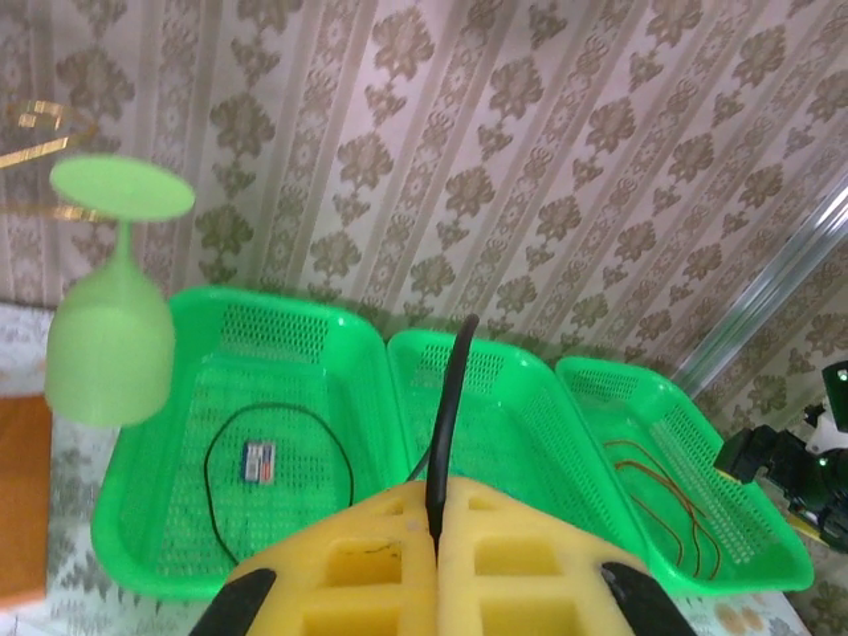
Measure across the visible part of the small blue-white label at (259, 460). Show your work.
Actual size ≈ 5.0 cm
Opposite edges: (259, 441), (259, 484)
Size in the image = 484 - 441 = 43 px
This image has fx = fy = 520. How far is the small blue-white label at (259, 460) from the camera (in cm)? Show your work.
Distance = focal length * actual size / size in the image = 520 * 5.0 / 43 = 60.5 cm
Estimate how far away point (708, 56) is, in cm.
61.4
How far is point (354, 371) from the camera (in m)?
0.689
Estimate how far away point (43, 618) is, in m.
0.405
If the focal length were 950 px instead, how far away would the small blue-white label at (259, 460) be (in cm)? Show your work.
Distance = focal length * actual size / size in the image = 950 * 5.0 / 43 = 110.5 cm
